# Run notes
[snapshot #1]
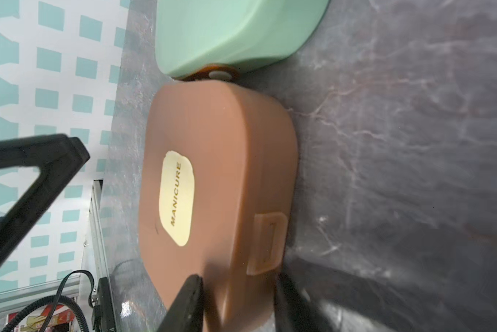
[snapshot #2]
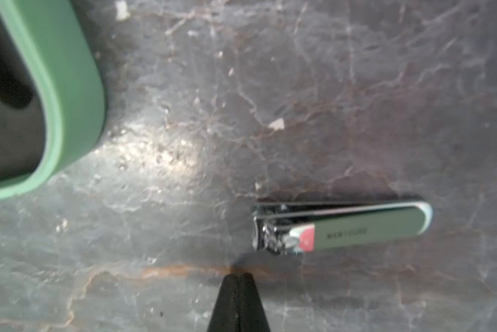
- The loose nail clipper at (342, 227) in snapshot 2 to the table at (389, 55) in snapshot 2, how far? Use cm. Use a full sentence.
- The table at (389, 55) in snapshot 2 lies at a distance from the loose nail clipper at (342, 227) in snapshot 2 of about 4.8 cm.
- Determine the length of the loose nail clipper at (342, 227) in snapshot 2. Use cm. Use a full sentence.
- A ruler laid along the loose nail clipper at (342, 227) in snapshot 2 would read about 5.9 cm.
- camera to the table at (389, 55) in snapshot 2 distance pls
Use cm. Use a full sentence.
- From the lens, the table at (389, 55) in snapshot 2 is about 6.8 cm away.
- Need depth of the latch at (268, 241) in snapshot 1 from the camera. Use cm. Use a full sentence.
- The range from the camera to the latch at (268, 241) in snapshot 1 is 9.4 cm.
